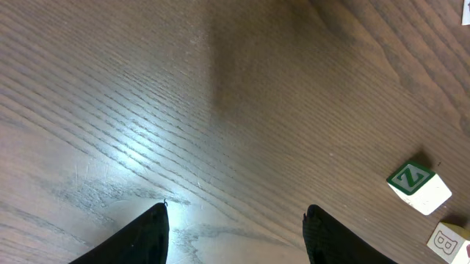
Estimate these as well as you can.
Give the straight-line distance between the whitish block near (418, 185) and the tool tip.
=> 19.2 centimeters
